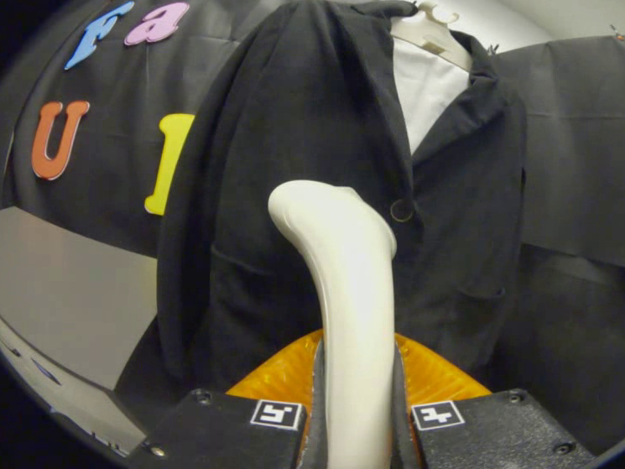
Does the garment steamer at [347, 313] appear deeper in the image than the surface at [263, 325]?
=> No.
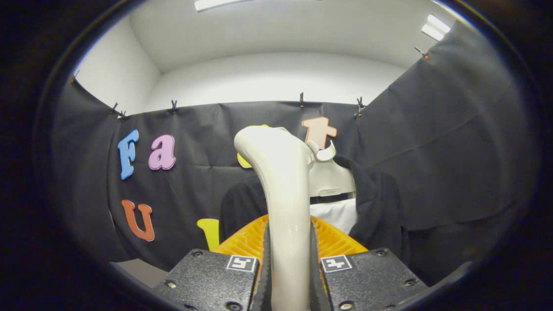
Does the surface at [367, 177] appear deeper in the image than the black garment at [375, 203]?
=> Yes.
